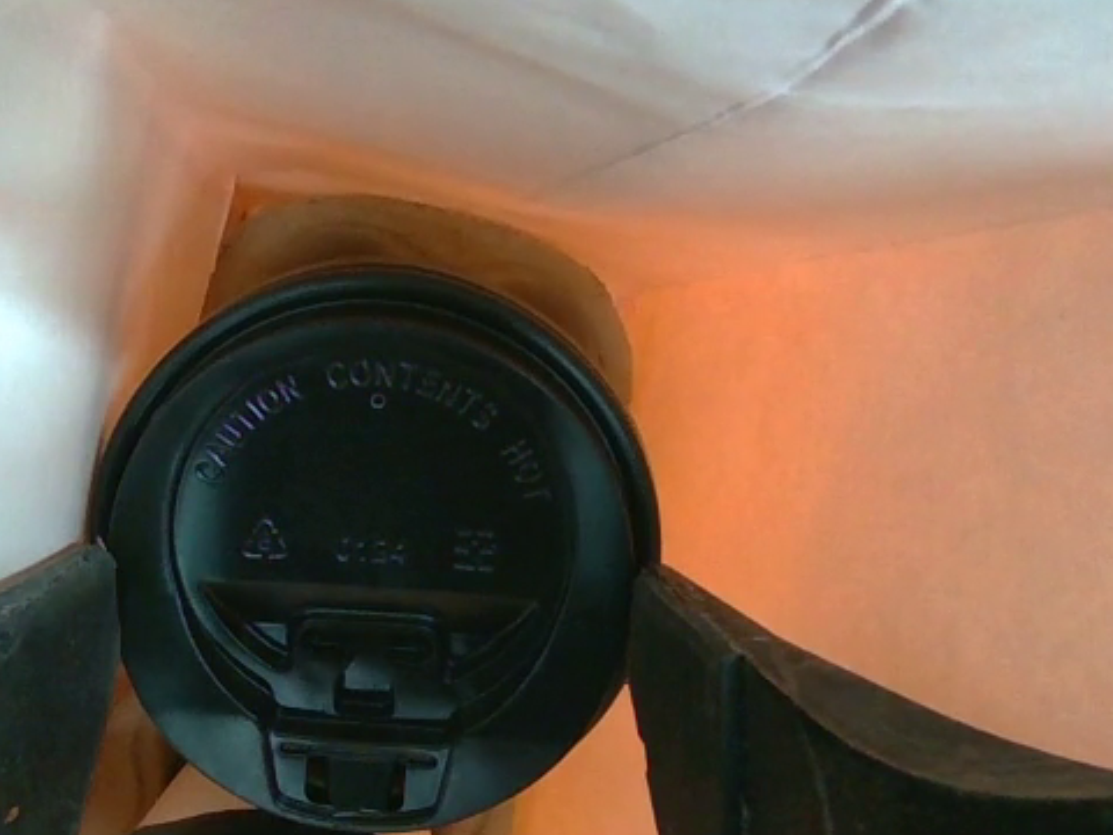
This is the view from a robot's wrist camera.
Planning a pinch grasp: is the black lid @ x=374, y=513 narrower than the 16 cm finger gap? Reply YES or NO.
YES
